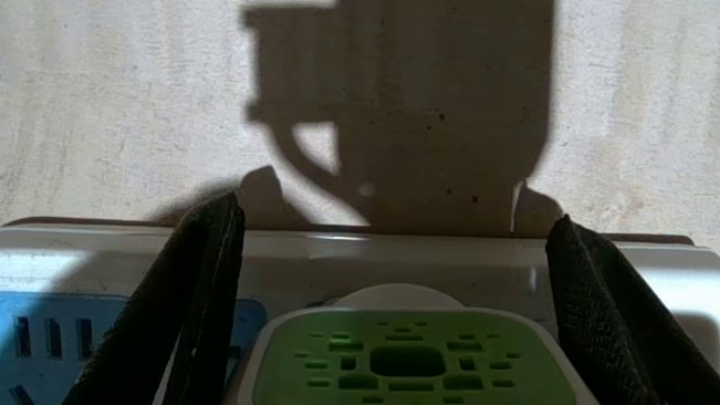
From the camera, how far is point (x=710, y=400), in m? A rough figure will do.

~0.09 m

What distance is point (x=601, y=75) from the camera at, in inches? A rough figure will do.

~7 in

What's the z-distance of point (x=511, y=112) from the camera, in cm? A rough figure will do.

~18 cm

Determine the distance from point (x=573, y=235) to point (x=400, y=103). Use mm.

~64 mm

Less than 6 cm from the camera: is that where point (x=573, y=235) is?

No

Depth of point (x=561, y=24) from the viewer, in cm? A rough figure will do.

~17 cm

